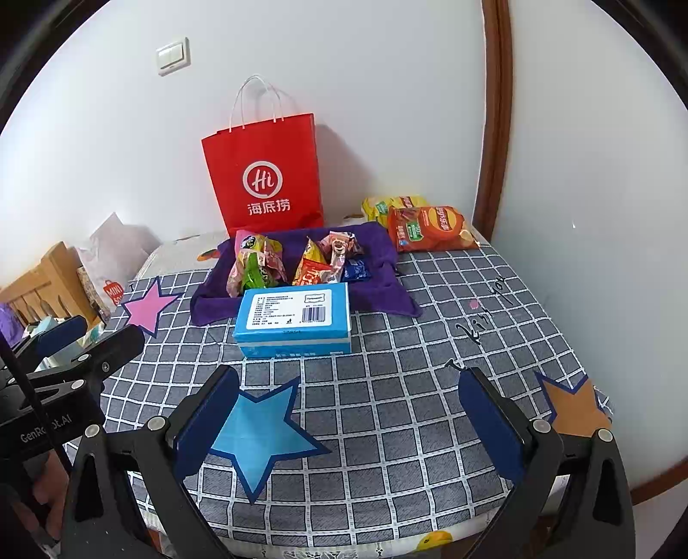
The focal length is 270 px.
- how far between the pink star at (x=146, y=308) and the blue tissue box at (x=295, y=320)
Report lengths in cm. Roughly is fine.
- 37cm.
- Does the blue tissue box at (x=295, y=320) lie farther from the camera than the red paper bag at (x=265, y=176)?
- No.
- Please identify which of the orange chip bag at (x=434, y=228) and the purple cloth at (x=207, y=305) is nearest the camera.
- The purple cloth.
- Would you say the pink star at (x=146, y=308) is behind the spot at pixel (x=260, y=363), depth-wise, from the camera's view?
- Yes.
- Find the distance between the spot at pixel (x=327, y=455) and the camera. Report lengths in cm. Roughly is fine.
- 25cm.
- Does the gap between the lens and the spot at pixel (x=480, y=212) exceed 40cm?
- Yes.
